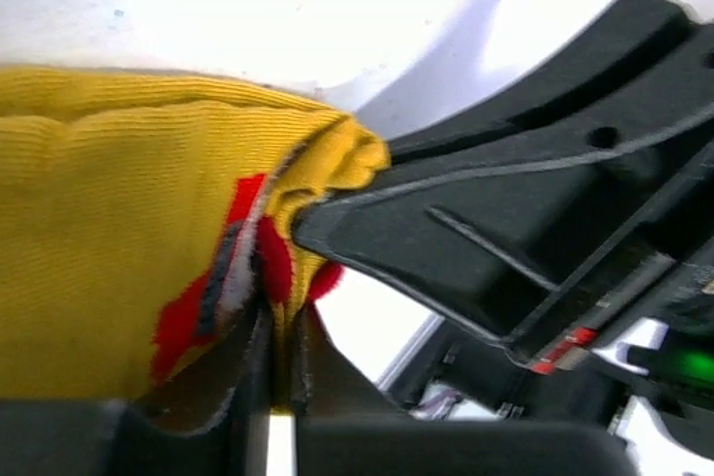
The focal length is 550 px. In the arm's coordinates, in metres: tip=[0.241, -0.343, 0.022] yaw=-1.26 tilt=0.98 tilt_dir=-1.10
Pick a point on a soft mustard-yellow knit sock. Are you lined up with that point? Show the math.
Soft mustard-yellow knit sock: pixel (52, 210)
Where the gripper would land if lowered vertically: (277, 305)
Gap right in the picture ≈ -0.047 m
Gap up in the picture ≈ 0.062 m
Picture right, in the arm's axes = (cos(yaw), sin(yaw)) = (cos(-1.26), sin(-1.26)) = (0.306, -0.952)
Picture up, in the arm's axes = (-sin(yaw), cos(yaw)) = (0.952, 0.306)
Move = gap right × picture right + gap up × picture up = -0.047 × (0.306, -0.952) + 0.062 × (0.952, 0.306) = (0.045, 0.064) m
Goal = tip + move = (0.241, -0.343) + (0.045, 0.064) = (0.286, -0.279) m
Length of the move = √(0.045² + 0.064²) = 0.078 m
Lined up (within 0.02 m)? 0.078 ≥ 0.02, so no
